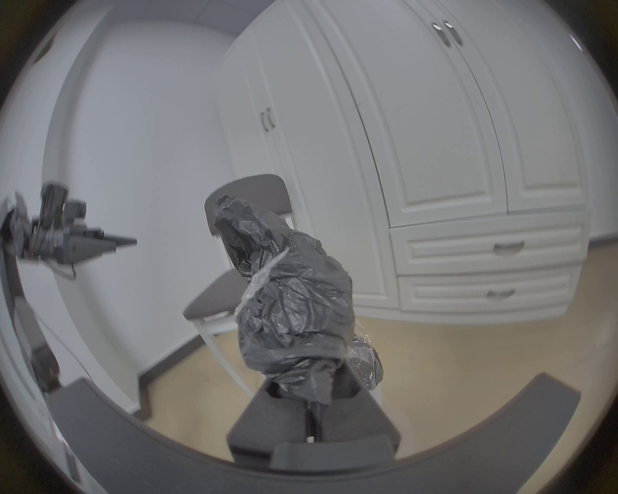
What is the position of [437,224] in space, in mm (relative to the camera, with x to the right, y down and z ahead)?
(406, -74, 442)

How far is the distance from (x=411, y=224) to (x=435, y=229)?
8.3 cm

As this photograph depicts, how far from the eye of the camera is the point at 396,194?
0.497 meters

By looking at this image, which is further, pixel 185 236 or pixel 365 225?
pixel 185 236

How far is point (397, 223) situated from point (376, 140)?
287mm

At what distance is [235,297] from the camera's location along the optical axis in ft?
1.297

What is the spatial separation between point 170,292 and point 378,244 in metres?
1.116

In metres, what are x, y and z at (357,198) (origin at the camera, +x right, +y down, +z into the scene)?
(0.179, -0.179, 0.584)

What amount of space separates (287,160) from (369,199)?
1.316 feet

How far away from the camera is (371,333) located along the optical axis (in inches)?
26.36

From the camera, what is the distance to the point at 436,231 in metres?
0.449

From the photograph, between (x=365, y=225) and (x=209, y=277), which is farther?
(x=209, y=277)

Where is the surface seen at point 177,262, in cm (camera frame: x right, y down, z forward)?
(-77.9, 8.9, 83.4)

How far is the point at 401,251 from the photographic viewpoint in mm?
545

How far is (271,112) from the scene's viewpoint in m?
0.636

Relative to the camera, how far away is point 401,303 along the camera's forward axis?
2.041 ft

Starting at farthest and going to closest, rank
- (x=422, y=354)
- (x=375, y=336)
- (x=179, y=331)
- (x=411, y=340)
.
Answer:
1. (x=179, y=331)
2. (x=375, y=336)
3. (x=411, y=340)
4. (x=422, y=354)

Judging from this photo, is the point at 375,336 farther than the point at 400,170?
Yes

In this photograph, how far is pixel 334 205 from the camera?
0.647 meters

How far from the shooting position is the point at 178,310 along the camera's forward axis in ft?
2.621

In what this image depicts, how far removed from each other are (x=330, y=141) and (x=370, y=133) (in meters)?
0.151

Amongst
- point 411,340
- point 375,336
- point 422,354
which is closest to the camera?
point 422,354

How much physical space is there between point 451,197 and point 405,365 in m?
0.580
